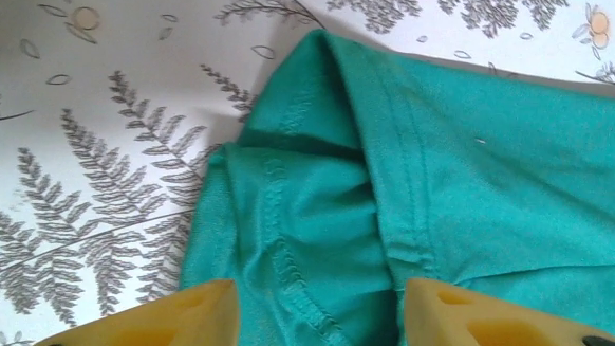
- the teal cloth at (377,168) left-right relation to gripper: Right.
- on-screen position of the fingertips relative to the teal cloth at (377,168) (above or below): Below.
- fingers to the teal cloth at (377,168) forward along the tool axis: 5.7 centimetres.
